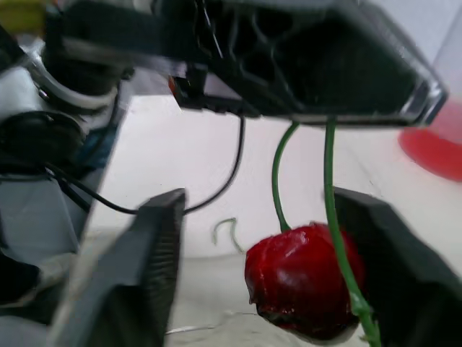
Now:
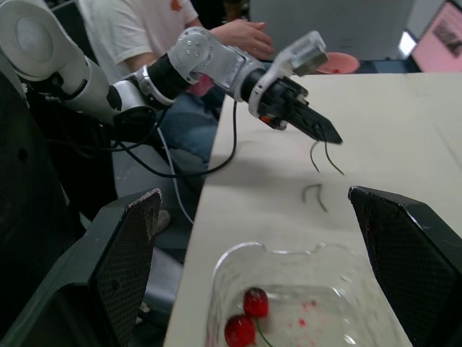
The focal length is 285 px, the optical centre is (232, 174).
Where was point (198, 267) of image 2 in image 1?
out of view
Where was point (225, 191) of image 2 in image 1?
hidden
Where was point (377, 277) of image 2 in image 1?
on the gripper
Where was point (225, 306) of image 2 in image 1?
out of view
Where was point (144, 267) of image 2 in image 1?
on the gripper
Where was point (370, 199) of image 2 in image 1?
on the gripper
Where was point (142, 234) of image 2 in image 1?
on the gripper
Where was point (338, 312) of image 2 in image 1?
out of view
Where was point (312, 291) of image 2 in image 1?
out of view
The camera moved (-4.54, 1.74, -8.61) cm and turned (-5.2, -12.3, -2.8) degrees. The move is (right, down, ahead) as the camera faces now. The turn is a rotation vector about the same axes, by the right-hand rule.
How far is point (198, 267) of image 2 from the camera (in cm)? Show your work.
Match in image 1: out of view, so can't triangulate
Depth ≈ 35.7 cm
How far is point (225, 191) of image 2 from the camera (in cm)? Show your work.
Match in image 1: hidden, so can't triangulate
Depth ≈ 43.9 cm
